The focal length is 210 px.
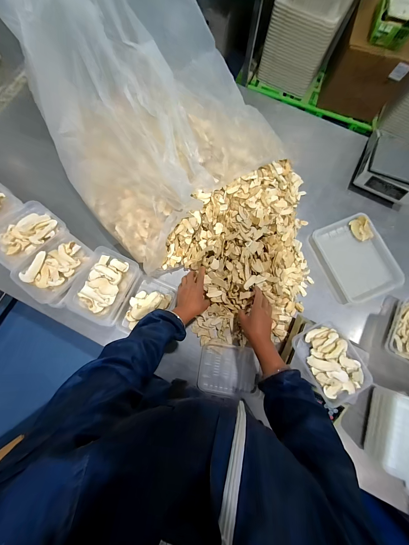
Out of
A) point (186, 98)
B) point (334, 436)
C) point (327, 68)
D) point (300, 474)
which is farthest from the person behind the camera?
point (327, 68)

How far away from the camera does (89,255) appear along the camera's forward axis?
0.624m

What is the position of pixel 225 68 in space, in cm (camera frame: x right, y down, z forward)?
(6.6, -64.3, 67.2)

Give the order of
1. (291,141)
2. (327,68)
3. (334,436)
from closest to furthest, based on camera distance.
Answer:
(334,436)
(291,141)
(327,68)

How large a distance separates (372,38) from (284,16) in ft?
1.880

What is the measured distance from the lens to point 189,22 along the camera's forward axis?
0.584 meters

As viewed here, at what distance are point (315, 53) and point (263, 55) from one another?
37.7 centimetres

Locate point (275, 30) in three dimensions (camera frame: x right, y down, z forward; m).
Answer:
(0.490, -1.679, 1.475)

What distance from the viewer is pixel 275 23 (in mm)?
1448

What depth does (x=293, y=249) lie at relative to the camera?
68.5 cm

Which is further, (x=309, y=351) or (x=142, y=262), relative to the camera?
(x=142, y=262)

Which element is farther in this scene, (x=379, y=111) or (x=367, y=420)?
(x=379, y=111)

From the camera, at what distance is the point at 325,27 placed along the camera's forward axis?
1.344 m

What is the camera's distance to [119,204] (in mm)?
592

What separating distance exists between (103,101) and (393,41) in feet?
6.045

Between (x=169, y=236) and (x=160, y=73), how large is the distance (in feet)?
1.411

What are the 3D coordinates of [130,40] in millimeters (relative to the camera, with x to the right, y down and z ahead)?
(-200, -633, 580)

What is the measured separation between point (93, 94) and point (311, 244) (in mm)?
757

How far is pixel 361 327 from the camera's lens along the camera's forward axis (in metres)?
0.656

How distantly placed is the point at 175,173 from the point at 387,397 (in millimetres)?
790

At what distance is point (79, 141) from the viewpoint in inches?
23.77

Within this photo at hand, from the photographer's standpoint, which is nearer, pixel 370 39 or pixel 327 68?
pixel 370 39

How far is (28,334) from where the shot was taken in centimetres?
142.1
